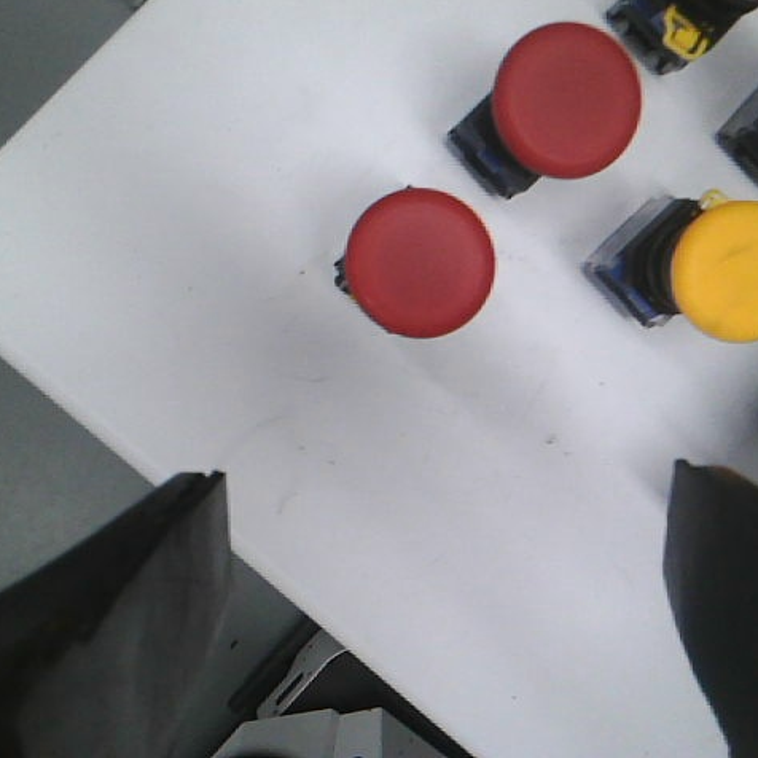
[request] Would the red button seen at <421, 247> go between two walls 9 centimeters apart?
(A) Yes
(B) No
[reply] (A) Yes
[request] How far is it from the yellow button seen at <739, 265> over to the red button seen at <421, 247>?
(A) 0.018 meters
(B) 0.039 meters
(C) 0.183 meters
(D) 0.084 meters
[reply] (D) 0.084 meters
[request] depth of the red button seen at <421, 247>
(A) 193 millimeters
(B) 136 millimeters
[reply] (A) 193 millimeters
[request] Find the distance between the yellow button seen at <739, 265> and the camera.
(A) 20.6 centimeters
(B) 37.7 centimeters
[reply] (A) 20.6 centimeters
